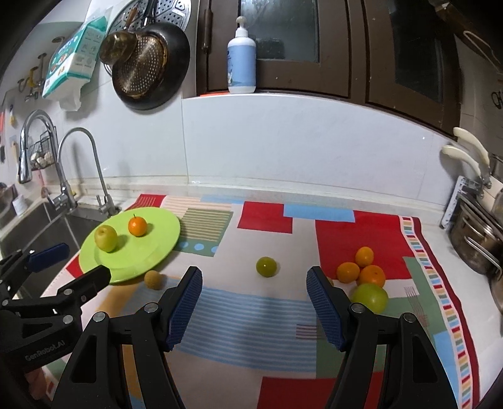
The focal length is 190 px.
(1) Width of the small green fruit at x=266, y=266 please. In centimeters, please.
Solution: About 3.3 centimeters
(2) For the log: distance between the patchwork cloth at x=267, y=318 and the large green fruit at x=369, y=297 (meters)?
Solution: About 0.127 meters
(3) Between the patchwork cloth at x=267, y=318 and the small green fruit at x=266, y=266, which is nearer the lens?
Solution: The patchwork cloth
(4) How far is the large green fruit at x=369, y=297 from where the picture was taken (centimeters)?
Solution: About 18.6 centimeters
